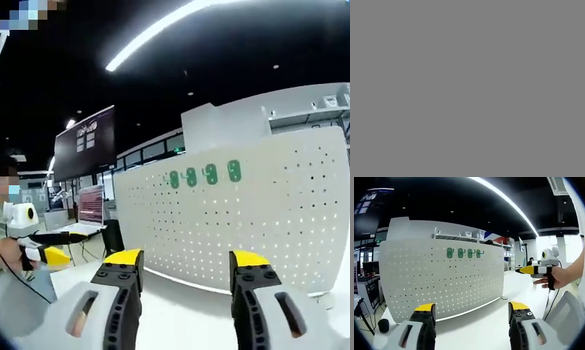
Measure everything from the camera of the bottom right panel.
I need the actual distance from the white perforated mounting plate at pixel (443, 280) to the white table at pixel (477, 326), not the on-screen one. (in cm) 25.2 centimetres.
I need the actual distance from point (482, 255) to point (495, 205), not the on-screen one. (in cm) 260.9 centimetres.
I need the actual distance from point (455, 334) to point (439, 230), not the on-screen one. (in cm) 305.5 centimetres.
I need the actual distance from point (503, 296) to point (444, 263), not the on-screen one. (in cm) 51.4 centimetres.
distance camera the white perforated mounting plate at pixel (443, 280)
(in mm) 325 millimetres.
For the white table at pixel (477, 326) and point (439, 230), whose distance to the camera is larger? Point (439, 230).
